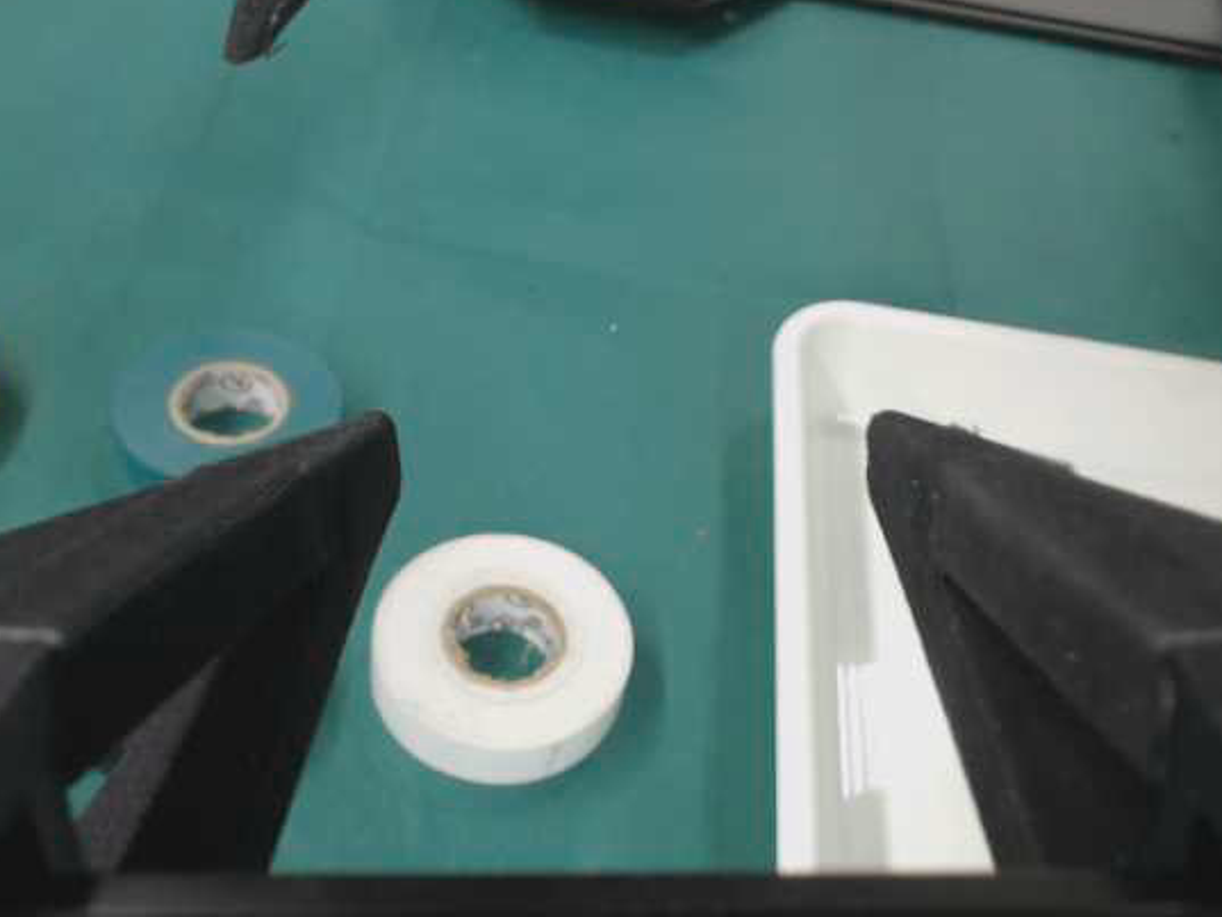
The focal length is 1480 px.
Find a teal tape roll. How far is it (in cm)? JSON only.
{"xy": [205, 399], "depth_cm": 47.9}
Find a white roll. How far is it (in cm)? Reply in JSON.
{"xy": [488, 729], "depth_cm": 40.1}
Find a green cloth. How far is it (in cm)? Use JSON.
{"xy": [545, 224], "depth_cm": 59.1}
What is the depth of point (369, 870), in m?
0.384
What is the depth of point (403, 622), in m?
0.418
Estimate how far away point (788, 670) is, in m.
0.407
